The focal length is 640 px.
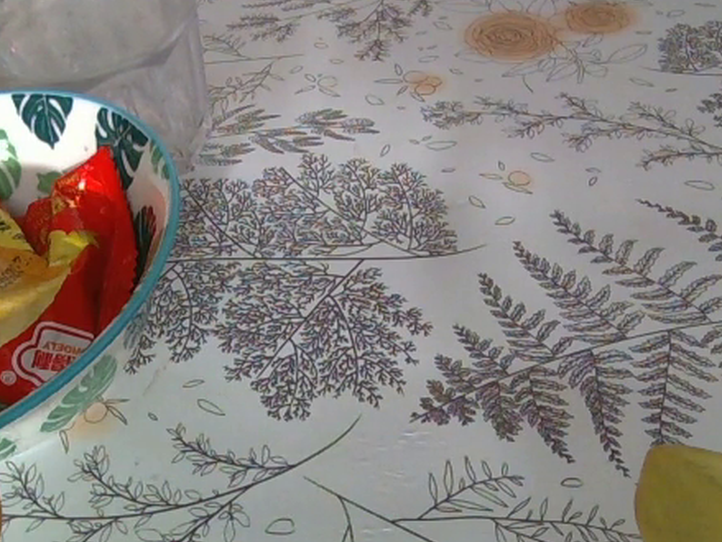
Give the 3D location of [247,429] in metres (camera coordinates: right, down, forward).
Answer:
(-0.031, 0.043, 0.173)

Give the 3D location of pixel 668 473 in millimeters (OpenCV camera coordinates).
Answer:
(41, 27, 91)

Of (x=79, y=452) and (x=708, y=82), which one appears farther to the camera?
(x=708, y=82)

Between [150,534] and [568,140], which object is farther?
[568,140]

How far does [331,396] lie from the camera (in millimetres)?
179

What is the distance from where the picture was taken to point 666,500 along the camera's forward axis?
0.092 m

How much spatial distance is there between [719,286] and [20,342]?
0.195 metres

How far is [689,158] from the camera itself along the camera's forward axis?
23.4cm

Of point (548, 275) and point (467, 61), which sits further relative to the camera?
point (467, 61)

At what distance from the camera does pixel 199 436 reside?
173 mm

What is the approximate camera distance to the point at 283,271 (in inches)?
8.17

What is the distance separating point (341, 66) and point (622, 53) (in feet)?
0.390

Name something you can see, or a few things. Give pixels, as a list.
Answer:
- leaf-patterned bowl (125,350)

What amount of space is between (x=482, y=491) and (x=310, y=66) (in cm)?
19.6

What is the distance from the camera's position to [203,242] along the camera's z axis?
0.713ft

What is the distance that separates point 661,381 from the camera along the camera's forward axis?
7.06 inches

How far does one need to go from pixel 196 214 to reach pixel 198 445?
8.9cm

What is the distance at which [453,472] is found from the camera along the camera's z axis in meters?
0.165
